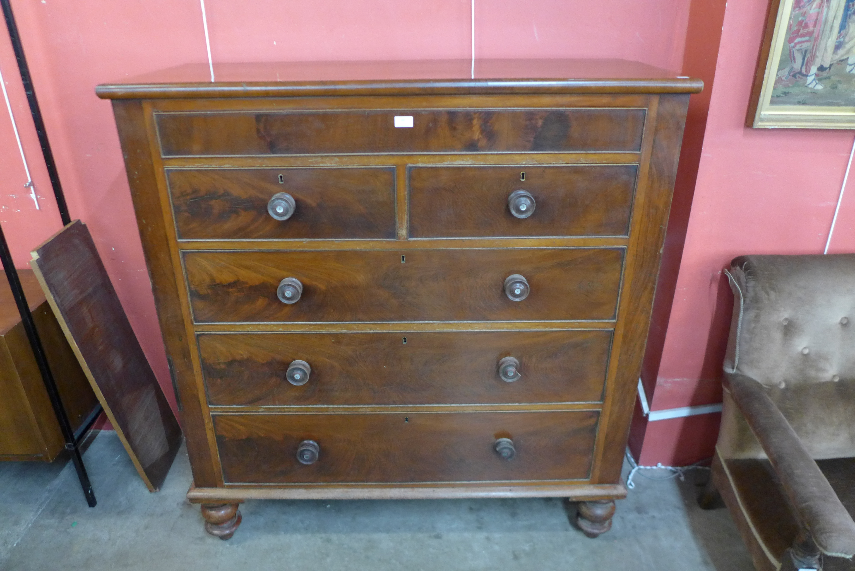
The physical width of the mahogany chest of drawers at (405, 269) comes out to 1.1 meters.
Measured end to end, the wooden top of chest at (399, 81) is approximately 1.2 meters.
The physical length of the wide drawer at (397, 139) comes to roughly 1.0 meters.
